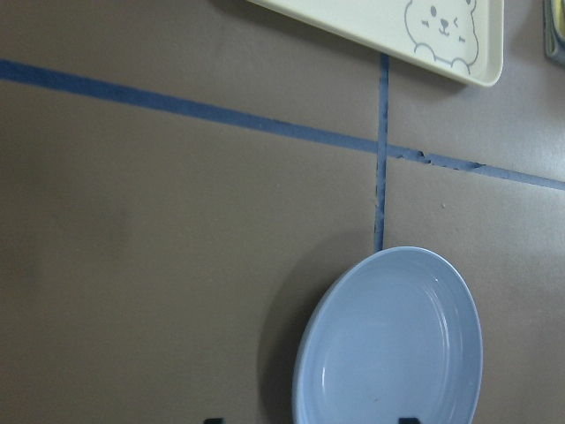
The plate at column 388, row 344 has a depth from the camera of 33.6 cm.
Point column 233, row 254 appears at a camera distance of 26.7 cm.
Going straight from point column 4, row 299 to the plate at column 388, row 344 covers 26.9 cm.
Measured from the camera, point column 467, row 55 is 39.0 cm away.
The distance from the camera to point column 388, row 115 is 34.1 cm.
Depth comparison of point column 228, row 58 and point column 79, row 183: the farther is point column 228, row 58.
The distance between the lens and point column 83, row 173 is 22.1 cm.
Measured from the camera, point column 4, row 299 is 20.2 cm away.
